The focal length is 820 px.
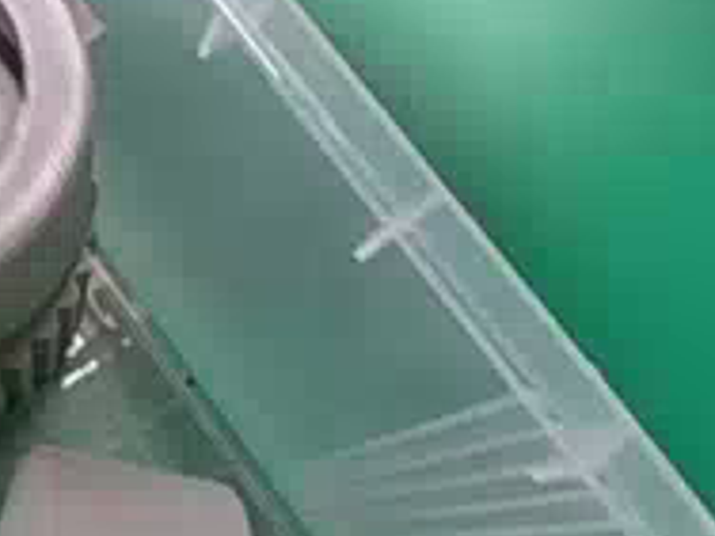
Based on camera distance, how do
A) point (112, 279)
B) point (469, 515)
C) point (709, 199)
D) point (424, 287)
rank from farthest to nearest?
point (709, 199), point (112, 279), point (469, 515), point (424, 287)

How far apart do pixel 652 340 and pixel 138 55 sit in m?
0.246

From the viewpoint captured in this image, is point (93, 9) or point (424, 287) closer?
point (424, 287)

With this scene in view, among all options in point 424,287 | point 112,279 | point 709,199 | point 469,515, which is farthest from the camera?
point 709,199

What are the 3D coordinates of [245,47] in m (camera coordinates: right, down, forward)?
(-0.020, -0.040, 0.147)

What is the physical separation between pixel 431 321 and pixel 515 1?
0.860ft

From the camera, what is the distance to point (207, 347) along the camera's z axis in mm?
239

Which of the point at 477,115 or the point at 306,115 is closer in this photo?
the point at 306,115

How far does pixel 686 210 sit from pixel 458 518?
233mm

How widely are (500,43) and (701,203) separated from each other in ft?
0.349

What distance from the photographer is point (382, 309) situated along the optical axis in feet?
0.524

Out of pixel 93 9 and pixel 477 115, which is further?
pixel 477 115

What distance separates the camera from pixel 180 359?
0.259 meters

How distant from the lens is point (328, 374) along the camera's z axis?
0.190 m

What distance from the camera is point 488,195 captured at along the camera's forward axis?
0.343 meters

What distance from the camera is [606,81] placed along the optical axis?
1.236ft

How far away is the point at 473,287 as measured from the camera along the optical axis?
144 mm

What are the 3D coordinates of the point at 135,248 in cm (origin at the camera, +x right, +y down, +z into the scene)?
(-6.7, -0.6, 23.9)

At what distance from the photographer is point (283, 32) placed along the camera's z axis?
0.148 meters

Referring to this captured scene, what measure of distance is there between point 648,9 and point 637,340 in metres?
0.154

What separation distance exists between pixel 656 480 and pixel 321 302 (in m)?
0.070

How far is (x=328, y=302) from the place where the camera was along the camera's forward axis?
0.173 metres

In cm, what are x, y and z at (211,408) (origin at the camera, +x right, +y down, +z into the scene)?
(-4.7, 4.5, 25.9)
